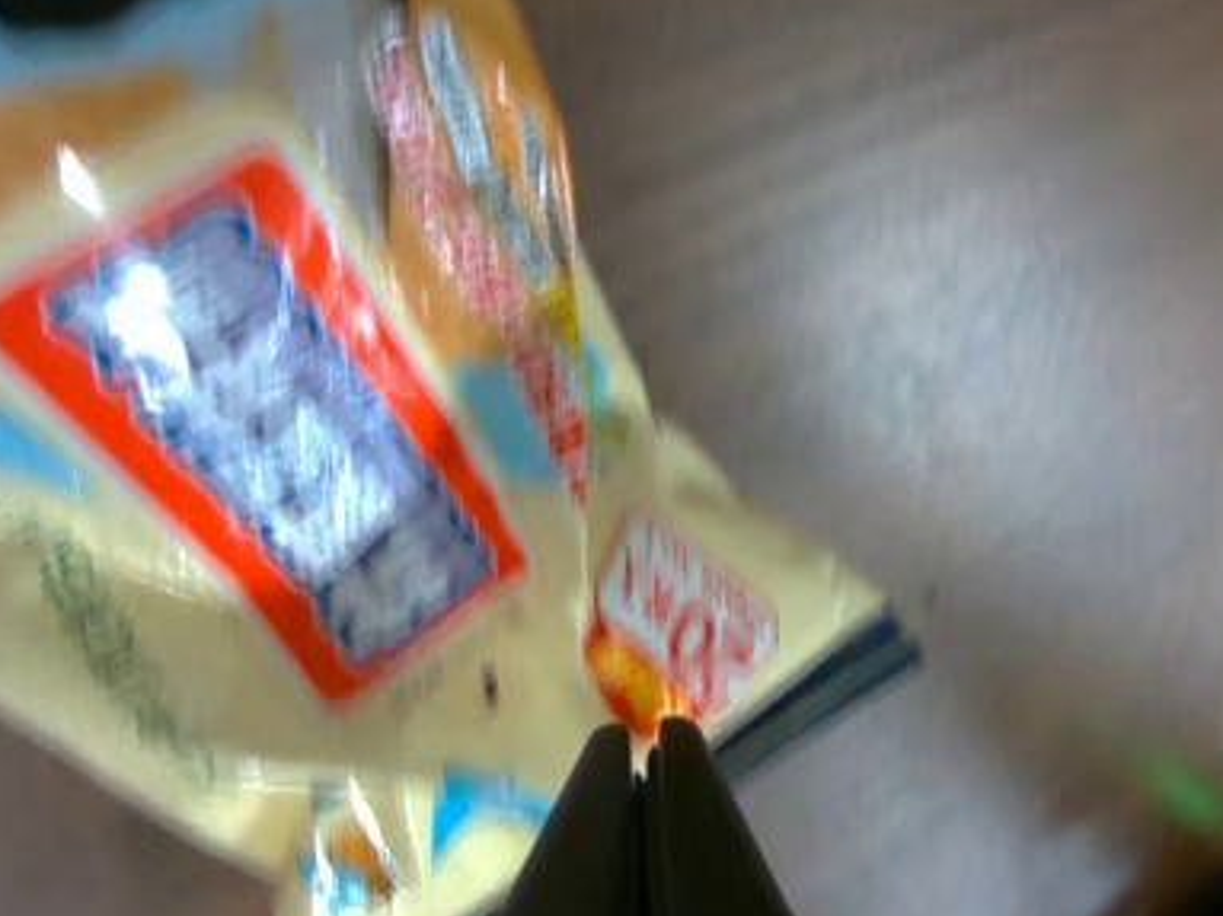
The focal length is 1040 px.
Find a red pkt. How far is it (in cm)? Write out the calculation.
Pixel: (193, 330)
Edges: (108, 219), (416, 650)
Size in pixels = sqrt((416 - 108)^2 + (650 - 219)^2) = 530 px
Physical size: about 8.5 cm
Depth = focal length * physical size / size in pixels = 1040 * 8.5 / 530 = 16.7 cm
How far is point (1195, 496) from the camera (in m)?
0.294
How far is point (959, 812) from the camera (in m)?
0.291
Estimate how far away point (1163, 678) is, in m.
0.315
